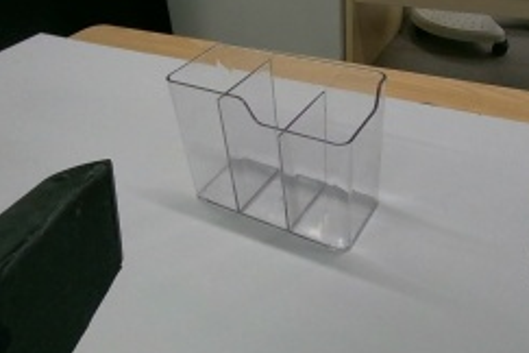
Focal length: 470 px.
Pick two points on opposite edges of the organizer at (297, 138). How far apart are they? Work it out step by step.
Physical size ≈ 11.0 cm
Opposite edges: (260, 218), (286, 56)
Apparent size = √((286 − 260)² + (218 − 56)²) = 164 px
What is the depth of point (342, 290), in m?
0.278
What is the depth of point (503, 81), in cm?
165.4
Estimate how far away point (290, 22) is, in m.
1.672
